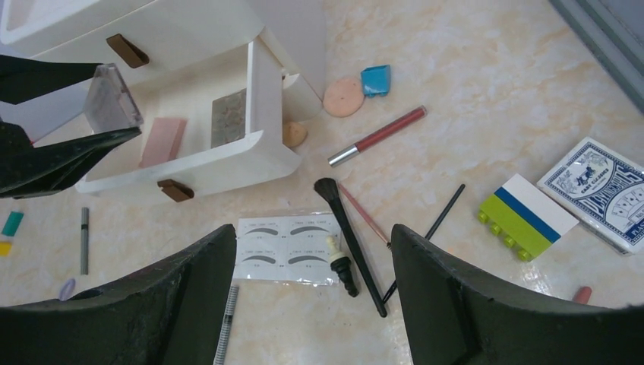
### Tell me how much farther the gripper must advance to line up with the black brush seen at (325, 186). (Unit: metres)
approx. 0.182 m

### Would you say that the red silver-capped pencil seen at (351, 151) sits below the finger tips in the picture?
no

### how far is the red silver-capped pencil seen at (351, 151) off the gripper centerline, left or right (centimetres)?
right by 4.2 cm

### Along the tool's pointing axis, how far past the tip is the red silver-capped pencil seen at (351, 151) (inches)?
approx. 8.5 in

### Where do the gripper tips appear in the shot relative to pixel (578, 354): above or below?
above

